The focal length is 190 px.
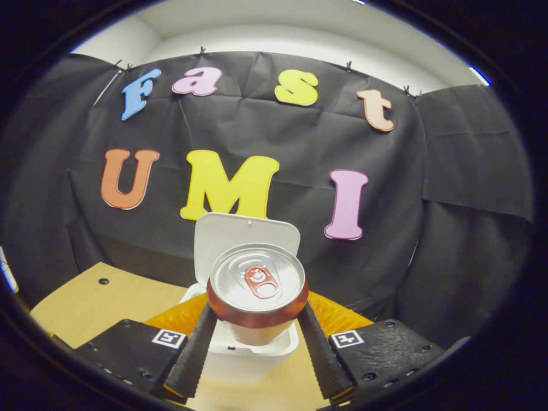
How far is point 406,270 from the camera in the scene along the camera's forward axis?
0.715 m

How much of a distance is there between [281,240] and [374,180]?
1.879 ft

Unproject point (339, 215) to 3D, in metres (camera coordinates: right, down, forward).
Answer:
(0.252, 0.042, 0.675)

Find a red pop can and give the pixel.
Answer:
(257, 285)

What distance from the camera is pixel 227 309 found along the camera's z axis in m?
0.081

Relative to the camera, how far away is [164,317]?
2.89 inches

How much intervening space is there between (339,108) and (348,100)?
0.268ft

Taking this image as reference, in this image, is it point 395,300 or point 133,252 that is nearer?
point 133,252

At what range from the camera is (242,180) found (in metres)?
0.647

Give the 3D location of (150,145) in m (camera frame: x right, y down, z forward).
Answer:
(-0.499, -0.291, 0.595)

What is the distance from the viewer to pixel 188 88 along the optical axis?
1.958 ft

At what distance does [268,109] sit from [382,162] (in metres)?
0.535

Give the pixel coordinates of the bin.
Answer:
(250, 350)

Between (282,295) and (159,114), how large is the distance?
867 millimetres

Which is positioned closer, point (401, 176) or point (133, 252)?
point (133, 252)

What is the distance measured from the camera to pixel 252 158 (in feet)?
2.118

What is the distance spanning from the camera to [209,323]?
0.263 feet

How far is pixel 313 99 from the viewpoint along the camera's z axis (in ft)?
2.177

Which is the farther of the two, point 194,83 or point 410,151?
point 410,151
